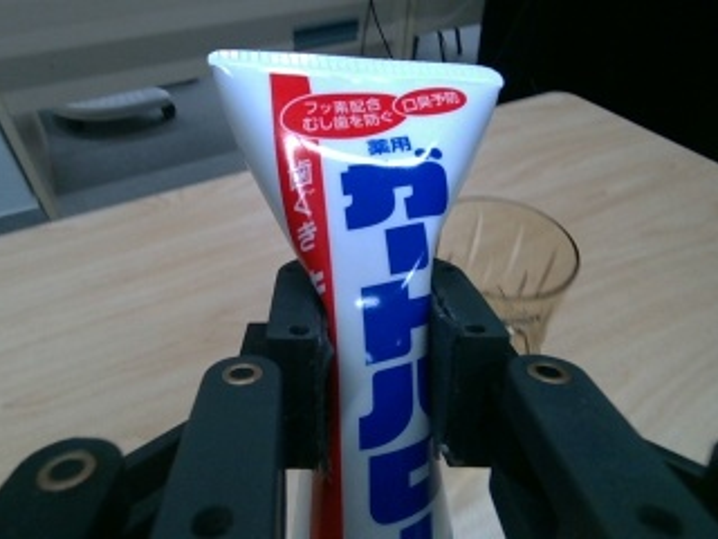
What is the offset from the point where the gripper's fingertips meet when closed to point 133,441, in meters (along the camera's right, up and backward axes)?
(-0.126, -0.090, -0.150)

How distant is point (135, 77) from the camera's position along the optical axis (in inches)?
50.10

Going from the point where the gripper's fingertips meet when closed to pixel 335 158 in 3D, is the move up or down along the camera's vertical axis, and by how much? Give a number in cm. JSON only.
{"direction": "up", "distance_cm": 2.7}

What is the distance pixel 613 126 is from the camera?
1.833ft

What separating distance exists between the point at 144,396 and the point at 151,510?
0.252 metres

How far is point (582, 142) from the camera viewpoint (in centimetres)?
53.2

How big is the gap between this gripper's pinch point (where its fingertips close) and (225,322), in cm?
23.9

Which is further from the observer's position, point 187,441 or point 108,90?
point 108,90

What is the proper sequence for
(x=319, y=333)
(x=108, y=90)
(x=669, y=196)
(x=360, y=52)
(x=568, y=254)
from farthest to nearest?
(x=360, y=52)
(x=108, y=90)
(x=669, y=196)
(x=568, y=254)
(x=319, y=333)

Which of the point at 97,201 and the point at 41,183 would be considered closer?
the point at 41,183

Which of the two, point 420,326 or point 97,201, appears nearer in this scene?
point 420,326

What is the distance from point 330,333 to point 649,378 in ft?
0.980

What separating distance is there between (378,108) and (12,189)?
1.533 meters

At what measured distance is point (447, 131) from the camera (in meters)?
0.090

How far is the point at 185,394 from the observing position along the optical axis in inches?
11.35

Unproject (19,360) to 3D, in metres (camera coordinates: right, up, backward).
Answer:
(-0.224, -0.060, -0.300)

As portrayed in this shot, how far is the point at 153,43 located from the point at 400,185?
1.412 meters

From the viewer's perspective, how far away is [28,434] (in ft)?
0.862

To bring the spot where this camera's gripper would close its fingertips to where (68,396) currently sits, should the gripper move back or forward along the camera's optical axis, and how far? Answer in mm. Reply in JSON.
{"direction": "forward", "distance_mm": 169}

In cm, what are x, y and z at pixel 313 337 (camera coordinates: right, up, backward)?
(-0.7, -1.1, -7.5)

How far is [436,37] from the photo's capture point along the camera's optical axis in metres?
1.855

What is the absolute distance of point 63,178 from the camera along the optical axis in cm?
155.8

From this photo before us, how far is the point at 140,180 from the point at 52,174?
321mm

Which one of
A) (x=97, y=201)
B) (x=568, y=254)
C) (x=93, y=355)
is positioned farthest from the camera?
(x=97, y=201)

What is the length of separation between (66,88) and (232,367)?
1.442m

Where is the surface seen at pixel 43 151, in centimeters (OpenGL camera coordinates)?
(-105.8, 39.6, -153.7)

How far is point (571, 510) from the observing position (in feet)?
0.173
